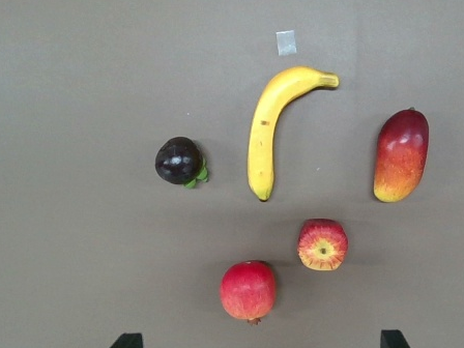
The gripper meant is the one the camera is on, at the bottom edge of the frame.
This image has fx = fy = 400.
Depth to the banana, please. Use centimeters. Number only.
50.5
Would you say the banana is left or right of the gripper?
right
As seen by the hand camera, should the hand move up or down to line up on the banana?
up
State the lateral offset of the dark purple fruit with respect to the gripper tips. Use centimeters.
left: 12.9
